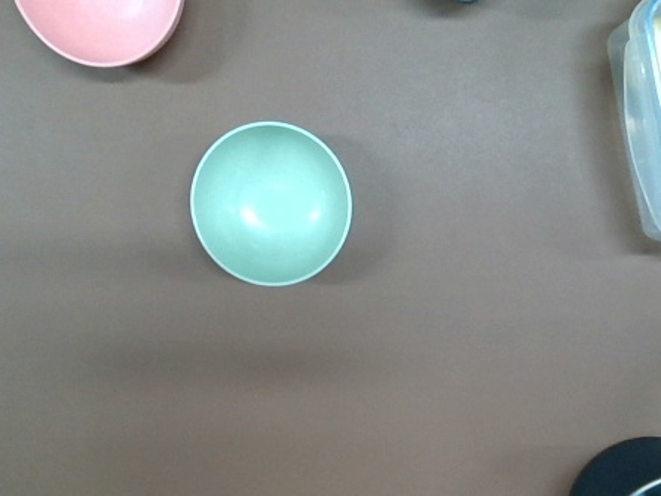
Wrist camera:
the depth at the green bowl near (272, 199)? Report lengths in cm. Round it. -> ~52 centimetres
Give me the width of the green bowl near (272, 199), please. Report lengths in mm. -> ~136 millimetres
